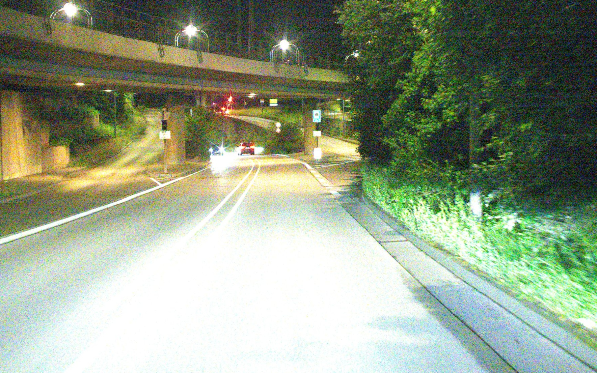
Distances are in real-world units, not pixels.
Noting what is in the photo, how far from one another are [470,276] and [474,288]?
923mm

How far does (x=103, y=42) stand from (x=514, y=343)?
42696mm

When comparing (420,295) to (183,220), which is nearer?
(420,295)

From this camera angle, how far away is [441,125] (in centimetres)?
2172

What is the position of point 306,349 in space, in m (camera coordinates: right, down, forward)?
(0.06, 1.30, 9.28)

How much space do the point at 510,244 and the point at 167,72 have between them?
173 ft

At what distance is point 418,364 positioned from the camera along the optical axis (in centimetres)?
860

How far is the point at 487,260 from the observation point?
13742mm

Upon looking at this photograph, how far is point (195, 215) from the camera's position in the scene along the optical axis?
27.6 metres

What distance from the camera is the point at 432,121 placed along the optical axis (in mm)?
21891

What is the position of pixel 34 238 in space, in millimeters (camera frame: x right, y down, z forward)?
(-4743, 932, 20818)

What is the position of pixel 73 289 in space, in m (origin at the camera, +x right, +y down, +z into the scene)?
(-2.58, 1.18, 13.30)

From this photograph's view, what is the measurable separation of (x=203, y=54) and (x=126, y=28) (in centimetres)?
1170

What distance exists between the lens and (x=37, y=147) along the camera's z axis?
64.0 m

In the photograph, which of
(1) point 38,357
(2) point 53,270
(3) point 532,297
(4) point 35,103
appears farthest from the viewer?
(4) point 35,103

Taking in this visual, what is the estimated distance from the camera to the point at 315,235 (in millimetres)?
21776

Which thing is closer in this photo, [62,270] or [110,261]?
[62,270]

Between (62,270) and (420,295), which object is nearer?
(420,295)

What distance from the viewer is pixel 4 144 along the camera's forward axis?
54.0 metres

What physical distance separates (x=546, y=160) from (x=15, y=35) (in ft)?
101

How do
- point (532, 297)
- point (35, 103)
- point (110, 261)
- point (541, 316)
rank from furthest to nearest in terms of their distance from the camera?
1. point (35, 103)
2. point (110, 261)
3. point (532, 297)
4. point (541, 316)

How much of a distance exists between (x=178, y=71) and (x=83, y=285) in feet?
179

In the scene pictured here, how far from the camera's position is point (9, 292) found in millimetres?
12877
